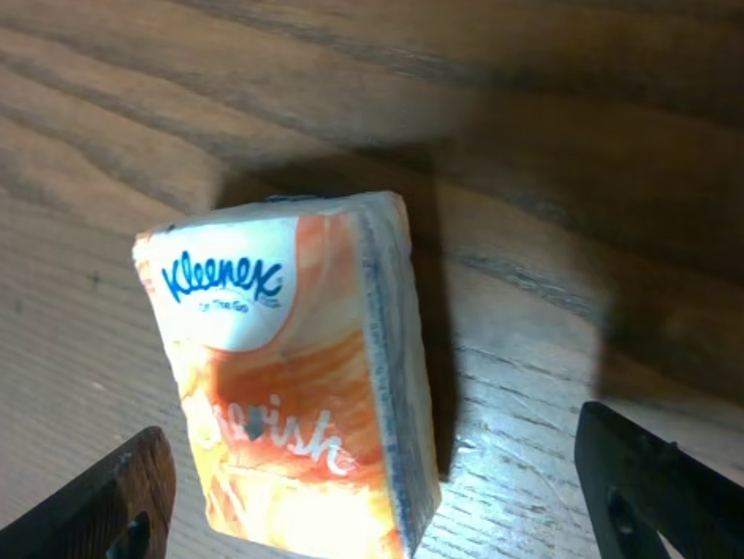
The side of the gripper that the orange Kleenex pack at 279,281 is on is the left.
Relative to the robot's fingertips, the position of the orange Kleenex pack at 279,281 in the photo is higher.
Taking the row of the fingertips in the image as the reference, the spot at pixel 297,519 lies below it.
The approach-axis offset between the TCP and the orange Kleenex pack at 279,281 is 1.0 centimeters.
